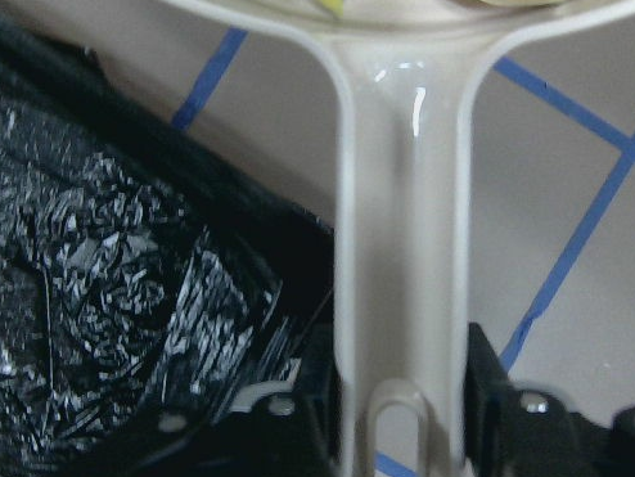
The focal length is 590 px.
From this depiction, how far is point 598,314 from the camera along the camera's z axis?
0.353 meters

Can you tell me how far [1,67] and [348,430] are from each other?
0.283m

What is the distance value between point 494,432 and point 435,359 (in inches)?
0.99

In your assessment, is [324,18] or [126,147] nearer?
[324,18]

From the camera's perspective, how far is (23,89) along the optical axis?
320 mm

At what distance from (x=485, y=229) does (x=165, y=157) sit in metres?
0.189

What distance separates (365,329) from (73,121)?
0.807 feet

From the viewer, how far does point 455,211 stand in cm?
13.5

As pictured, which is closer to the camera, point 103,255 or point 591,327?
point 103,255

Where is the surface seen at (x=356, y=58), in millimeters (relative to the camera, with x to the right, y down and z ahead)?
(9, -43, 140)

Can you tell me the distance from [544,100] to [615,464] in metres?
0.295

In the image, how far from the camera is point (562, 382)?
0.350m

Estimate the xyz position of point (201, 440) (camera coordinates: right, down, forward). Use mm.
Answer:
(-20, 35, 103)

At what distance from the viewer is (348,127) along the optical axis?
0.138 metres

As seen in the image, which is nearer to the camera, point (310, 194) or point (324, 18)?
point (324, 18)

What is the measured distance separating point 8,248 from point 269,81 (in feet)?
0.550

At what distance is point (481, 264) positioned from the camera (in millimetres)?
349

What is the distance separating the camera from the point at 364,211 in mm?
139

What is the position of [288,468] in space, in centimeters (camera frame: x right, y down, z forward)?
(-0.4, 3.5, 9.1)

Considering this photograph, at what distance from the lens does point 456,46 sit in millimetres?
138

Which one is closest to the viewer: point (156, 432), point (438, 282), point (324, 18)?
point (156, 432)

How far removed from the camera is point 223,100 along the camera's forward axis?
13.63 inches

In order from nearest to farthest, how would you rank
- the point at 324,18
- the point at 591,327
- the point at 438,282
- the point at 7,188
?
the point at 438,282 → the point at 324,18 → the point at 7,188 → the point at 591,327
